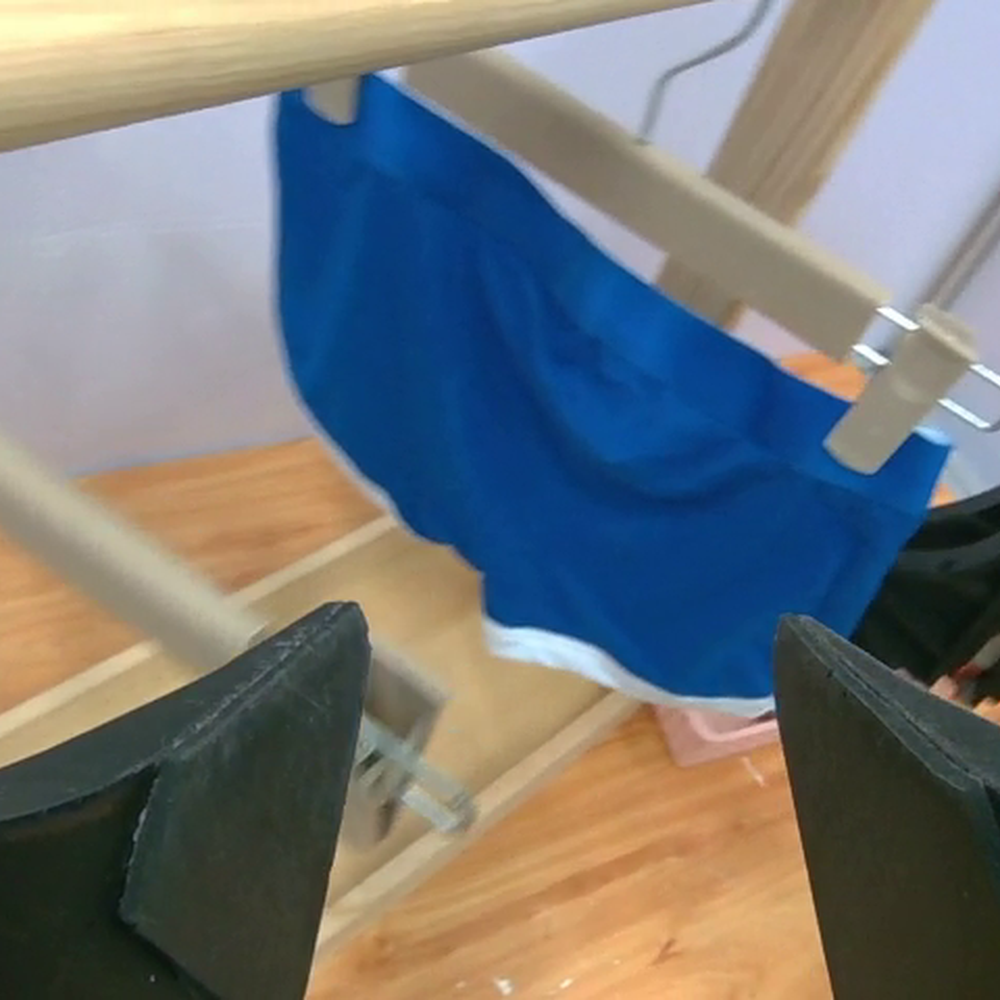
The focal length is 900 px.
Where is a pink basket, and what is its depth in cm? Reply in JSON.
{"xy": [705, 734], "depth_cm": 63.8}
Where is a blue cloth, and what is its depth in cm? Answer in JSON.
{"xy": [582, 438], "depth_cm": 37.5}
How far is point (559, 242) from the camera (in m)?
0.35
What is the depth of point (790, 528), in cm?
33.9
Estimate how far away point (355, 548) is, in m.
0.70
